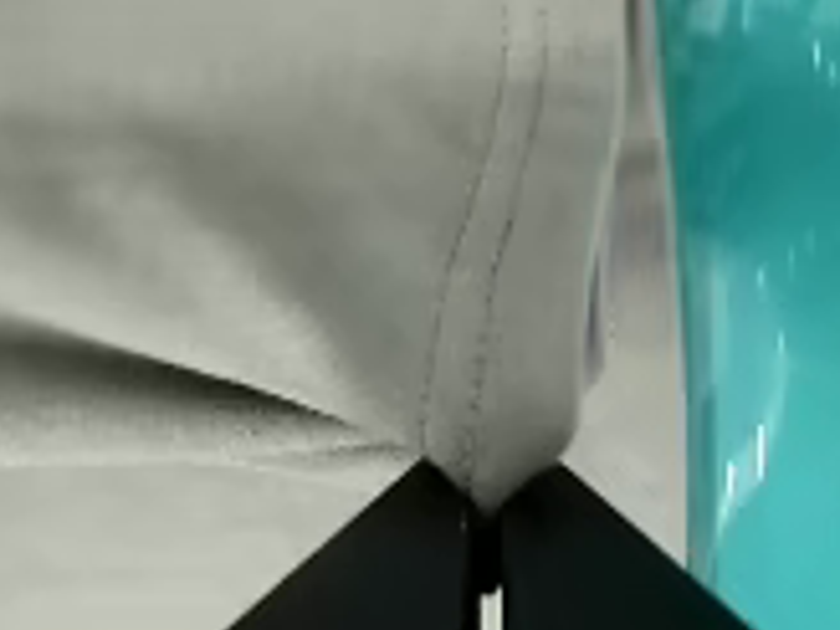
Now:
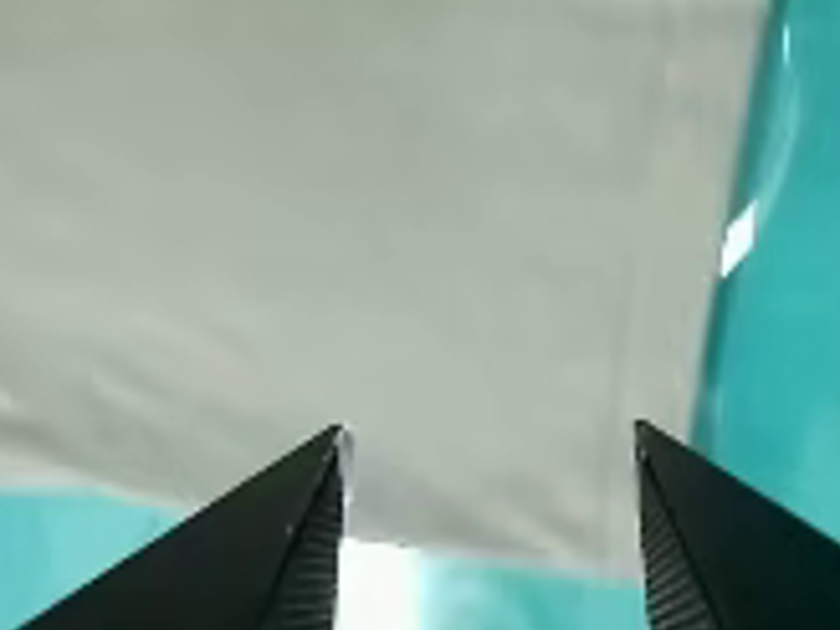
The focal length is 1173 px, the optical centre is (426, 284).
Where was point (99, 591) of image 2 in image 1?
on the gripper
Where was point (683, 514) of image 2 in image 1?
on the gripper
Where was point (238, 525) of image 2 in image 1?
on the gripper
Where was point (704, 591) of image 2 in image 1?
on the gripper
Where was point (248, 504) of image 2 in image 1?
on the gripper
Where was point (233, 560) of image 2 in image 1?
on the gripper
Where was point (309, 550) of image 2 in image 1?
on the gripper
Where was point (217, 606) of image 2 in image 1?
on the gripper
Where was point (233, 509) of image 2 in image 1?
on the gripper
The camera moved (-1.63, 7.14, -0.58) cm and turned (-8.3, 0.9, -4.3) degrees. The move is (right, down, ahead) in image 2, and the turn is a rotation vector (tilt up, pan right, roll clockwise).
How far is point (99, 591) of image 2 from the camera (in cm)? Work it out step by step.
Match in image 1: it moves with the camera, so can't triangulate
Depth by eye ~ 11.3 cm
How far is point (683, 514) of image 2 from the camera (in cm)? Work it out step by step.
Match in image 1: it moves with the camera, so can't triangulate
Depth by eye ~ 15.0 cm
